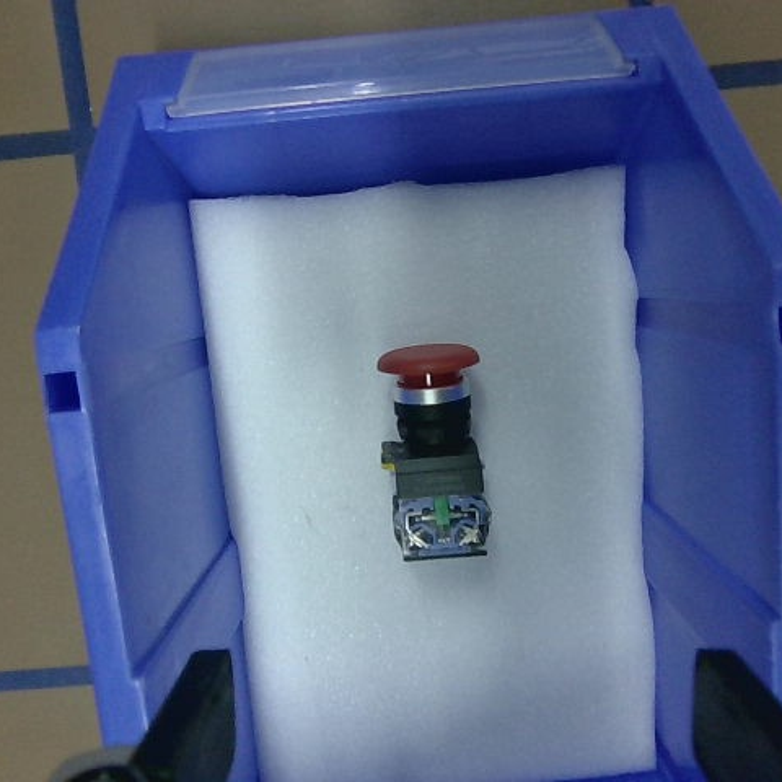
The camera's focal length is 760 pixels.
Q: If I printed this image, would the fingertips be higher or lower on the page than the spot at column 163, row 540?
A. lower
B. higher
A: A.
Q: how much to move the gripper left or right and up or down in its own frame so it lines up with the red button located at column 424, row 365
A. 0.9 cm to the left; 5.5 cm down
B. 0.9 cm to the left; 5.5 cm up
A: B.
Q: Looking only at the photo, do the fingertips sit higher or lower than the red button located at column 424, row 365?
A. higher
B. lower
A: B.
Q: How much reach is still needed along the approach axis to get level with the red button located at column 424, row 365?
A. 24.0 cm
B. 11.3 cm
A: B.
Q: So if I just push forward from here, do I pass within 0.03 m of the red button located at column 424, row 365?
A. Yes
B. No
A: B.
